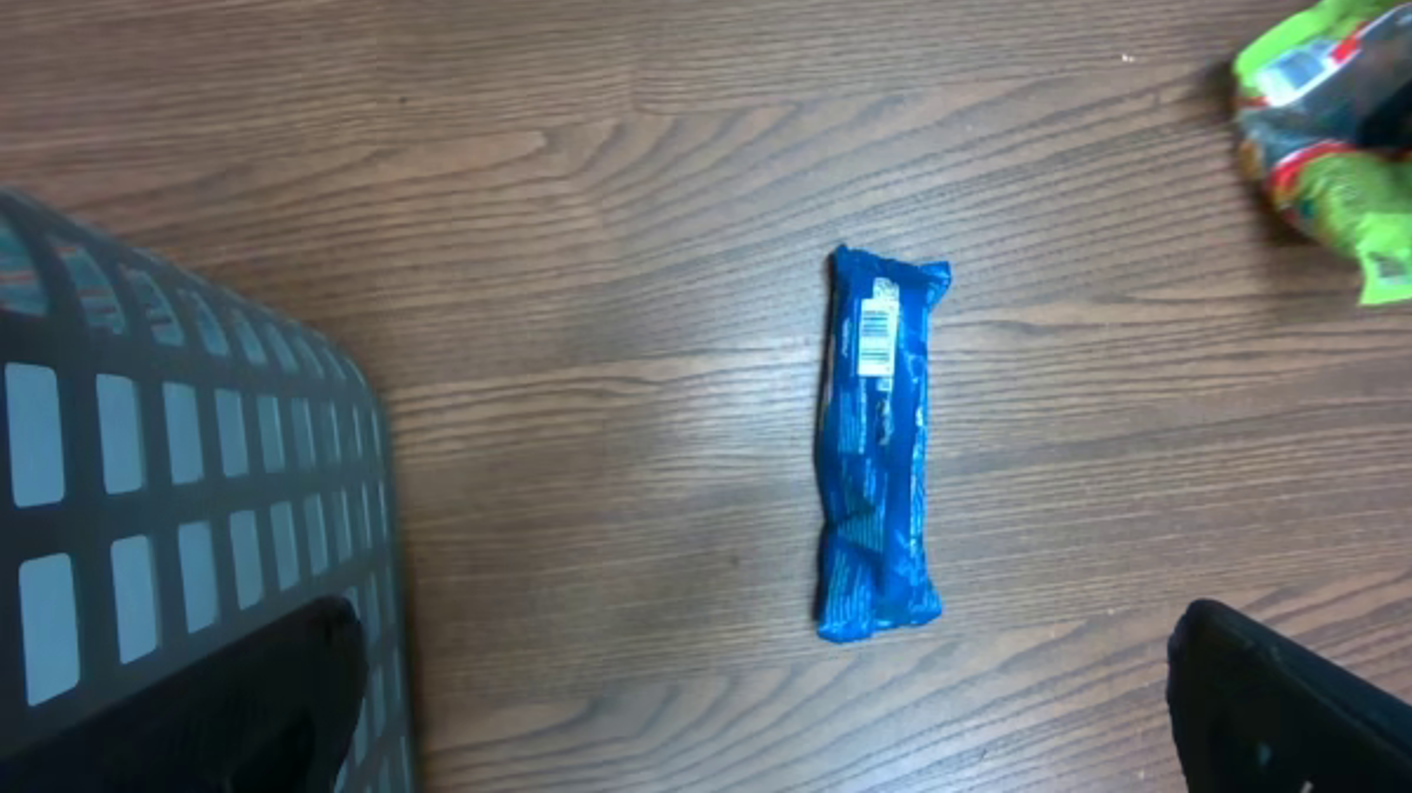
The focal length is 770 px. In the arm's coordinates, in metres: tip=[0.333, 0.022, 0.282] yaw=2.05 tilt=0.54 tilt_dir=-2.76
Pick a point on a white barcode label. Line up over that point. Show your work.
White barcode label: pixel (876, 309)
Where the gripper would land: (718, 485)
Error right in the image ≈ 0.074 m
Error up in the image ≈ 0.087 m
Image right, in the arm's axes = (cos(yaw), sin(yaw)) = (cos(2.05), sin(2.05)) = (-0.461, 0.887)
Image up, in the arm's axes = (-sin(yaw), cos(yaw)) = (-0.887, -0.461)
Move = error right × image right + error up × image up = 0.074 × (-0.461, 0.887) + 0.087 × (-0.887, -0.461) = (-0.111, 0.026) m
Target = tip + move = (0.333, 0.022) + (-0.111, 0.026) = (0.222, 0.048) m
Length of the move = √((-0.111)² + 0.026²) = 0.114 m
Lined up to begin with (within 0.02 m)? 0.114 ≥ 0.02, so no
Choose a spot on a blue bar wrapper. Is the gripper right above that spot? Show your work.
Blue bar wrapper: pixel (876, 594)
Where the gripper would land: (718, 485)
Error right in the image ≈ 0.077 m
Error up in the image ≈ -0.050 m
Image right, in the arm's axes = (cos(yaw), sin(yaw)) = (cos(2.05), sin(2.05)) = (-0.461, 0.887)
Image up, in the arm's axes = (-sin(yaw), cos(yaw)) = (-0.887, -0.461)
Move = error right × image right + error up × image up = 0.077 × (-0.461, 0.887) + (-0.050) × (-0.887, -0.461) = (0.009, 0.091) m
Target = tip + move = (0.333, 0.022) + (0.009, 0.091) = (0.342, 0.113) m
Length of the move = √(0.009² + 0.091²) = 0.091 m
Lined up (within 0.02 m)? 0.091 ≥ 0.02, so no
